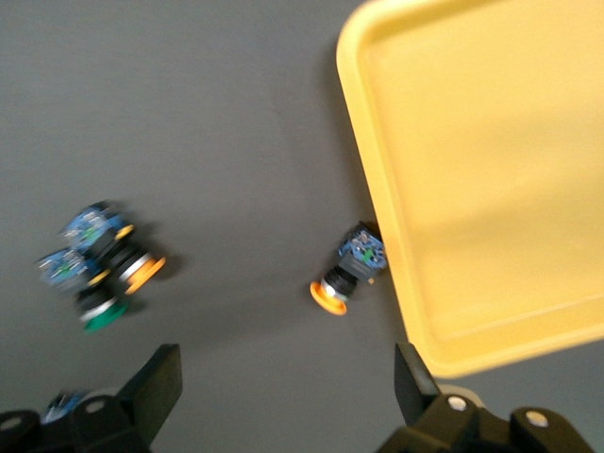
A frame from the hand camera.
is the spot at <127, 401> more distant from the lens than the yellow tray @ <491, 170>
Write 1 for yes and 0 for no.
0

Please compute the straight-line distance between the spot at <117, 351> and the spot at <343, 178>. I need it in mm.
~274 mm

The spot at <455, 302>: less than 580 mm from camera? Write 1 for yes and 0 for no.
1

Depth-wise, the spot at <560, 59> or the spot at <364, 372>: which comes first?
the spot at <560, 59>

Any idea how far the yellow tray @ <491, 170> is from the spot at <127, 401> in mm?
~306 mm

What distance is there between the spot at <560, 59> and the spot at <503, 275> in mm?
~184 mm

Which object lies further away from the lens, the spot at <343, 178> or the spot at <117, 351>?
the spot at <117, 351>

Tell me the distance between the camera and the spot at <503, 275>. I need it in mm.
~338 mm

